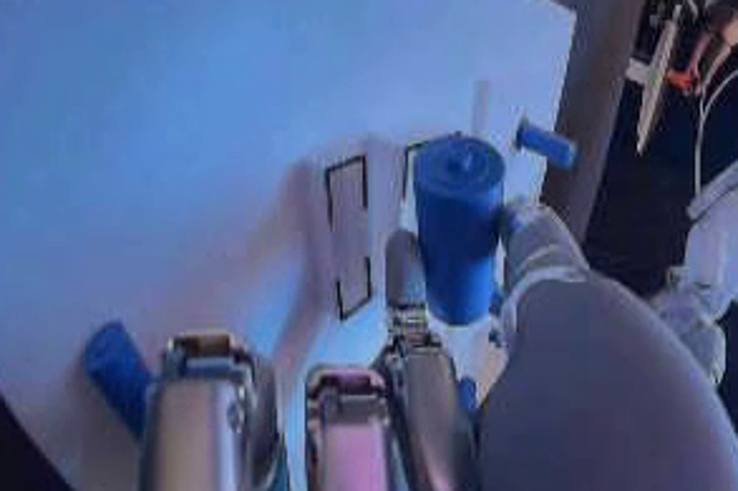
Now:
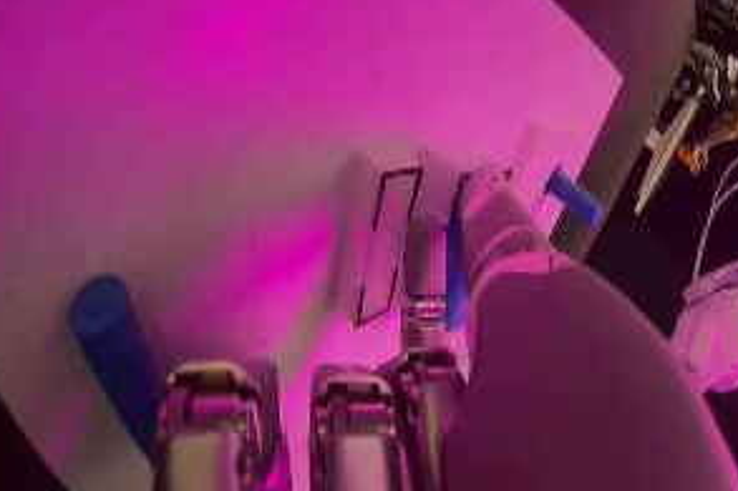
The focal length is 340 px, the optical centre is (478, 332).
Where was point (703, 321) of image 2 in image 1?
[713, 233]
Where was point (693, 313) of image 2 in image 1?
[701, 228]
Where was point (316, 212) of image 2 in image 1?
[281, 224]
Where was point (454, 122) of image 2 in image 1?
[396, 105]
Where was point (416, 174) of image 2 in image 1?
[362, 162]
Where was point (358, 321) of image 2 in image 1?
[342, 315]
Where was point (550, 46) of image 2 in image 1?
[480, 6]
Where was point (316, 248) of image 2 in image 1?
[289, 255]
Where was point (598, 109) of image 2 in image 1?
[556, 53]
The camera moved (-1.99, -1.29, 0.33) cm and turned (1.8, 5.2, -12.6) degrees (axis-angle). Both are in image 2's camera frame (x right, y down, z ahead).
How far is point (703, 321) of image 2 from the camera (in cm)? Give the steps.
Match in image 1: (713, 233)
Lens distortion: too large to triangulate
Estimated depth ≈ 33.7 cm
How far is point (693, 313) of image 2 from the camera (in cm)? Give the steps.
Match in image 1: (701, 228)
Lens distortion: too large to triangulate
Estimated depth ≈ 34.6 cm
